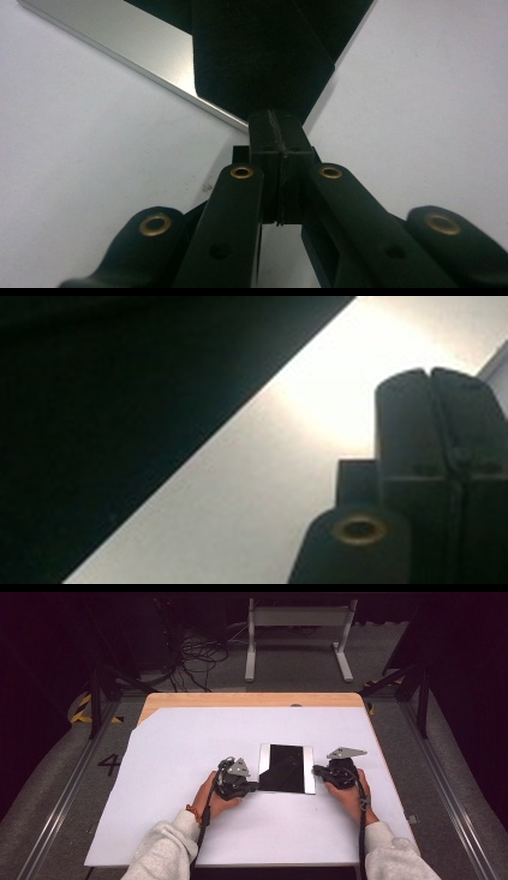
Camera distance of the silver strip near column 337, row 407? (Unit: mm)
It's roughly 118mm from the lens.
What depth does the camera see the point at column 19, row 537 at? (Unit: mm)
The point at column 19, row 537 sits about 122mm away.
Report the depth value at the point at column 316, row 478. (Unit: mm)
Close to 114mm.
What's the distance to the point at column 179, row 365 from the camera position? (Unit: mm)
Close to 131mm.
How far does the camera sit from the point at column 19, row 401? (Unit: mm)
I'd estimate 135mm.
